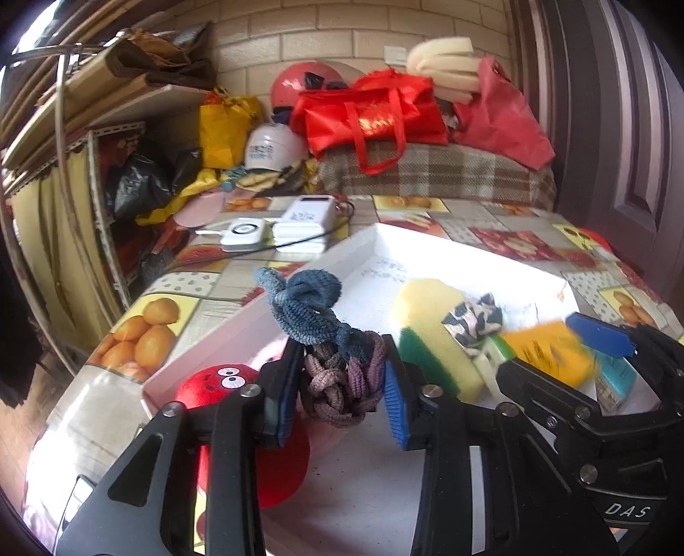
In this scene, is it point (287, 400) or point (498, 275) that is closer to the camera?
point (287, 400)

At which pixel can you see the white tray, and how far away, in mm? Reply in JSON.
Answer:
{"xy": [428, 244], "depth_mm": 289}

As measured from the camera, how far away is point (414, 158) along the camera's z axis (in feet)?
2.046

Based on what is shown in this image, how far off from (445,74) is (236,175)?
0.719 meters

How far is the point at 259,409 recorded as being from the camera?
7.2cm

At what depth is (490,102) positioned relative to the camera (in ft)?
1.670

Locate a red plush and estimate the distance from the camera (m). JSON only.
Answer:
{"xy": [222, 385], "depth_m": 0.096}

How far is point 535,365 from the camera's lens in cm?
10.0

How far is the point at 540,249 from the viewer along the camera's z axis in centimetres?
35.4

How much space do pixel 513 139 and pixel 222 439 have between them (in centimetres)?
82.2

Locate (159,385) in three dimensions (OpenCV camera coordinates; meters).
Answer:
(-0.109, 0.065, 0.124)

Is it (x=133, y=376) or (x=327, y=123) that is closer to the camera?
(x=133, y=376)

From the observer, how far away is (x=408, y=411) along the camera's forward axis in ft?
0.230

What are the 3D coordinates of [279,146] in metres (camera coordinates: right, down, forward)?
(-0.175, -0.399, 0.707)

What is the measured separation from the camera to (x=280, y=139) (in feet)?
2.301

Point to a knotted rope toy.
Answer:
(333, 342)

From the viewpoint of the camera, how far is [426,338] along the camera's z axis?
5.93 inches

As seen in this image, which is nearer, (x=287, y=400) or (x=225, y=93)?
(x=287, y=400)

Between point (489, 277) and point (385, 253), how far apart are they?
0.431ft

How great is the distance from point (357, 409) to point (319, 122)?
0.668 m
